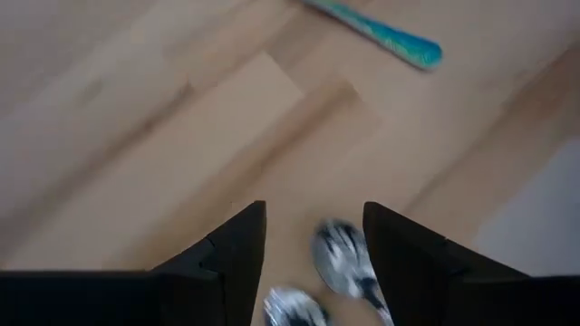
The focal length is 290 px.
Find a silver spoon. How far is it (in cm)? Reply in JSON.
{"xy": [293, 309], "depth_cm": 17.1}
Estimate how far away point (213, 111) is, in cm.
18.3
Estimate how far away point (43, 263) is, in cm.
16.9
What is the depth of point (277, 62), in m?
0.19
